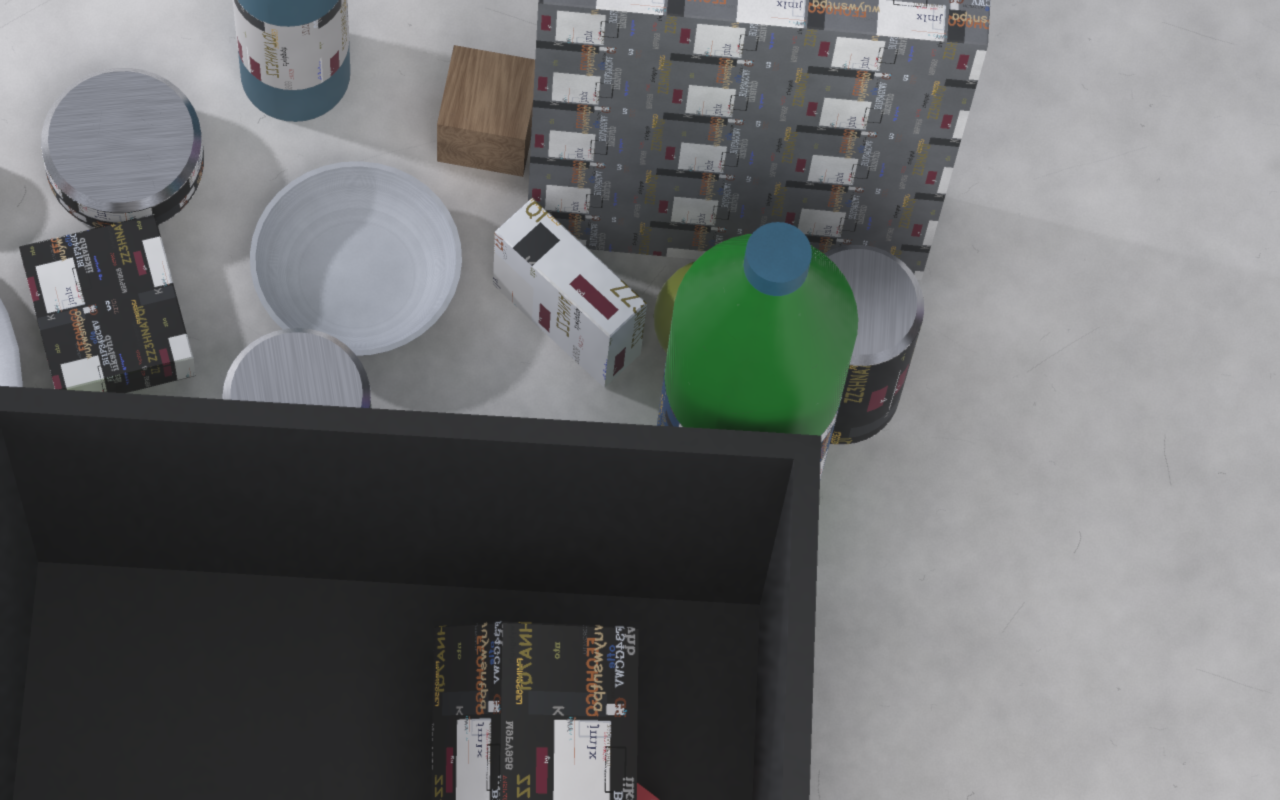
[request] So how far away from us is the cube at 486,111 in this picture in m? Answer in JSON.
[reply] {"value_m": 2.17}
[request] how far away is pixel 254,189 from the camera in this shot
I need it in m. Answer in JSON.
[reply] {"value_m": 2.19}
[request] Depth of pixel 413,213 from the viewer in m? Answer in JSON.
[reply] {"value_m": 2.18}
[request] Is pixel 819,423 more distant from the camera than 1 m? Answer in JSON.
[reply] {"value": true}
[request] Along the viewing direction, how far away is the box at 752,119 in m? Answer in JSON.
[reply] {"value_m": 2.02}
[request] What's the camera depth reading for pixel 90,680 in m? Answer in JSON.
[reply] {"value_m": 2.09}
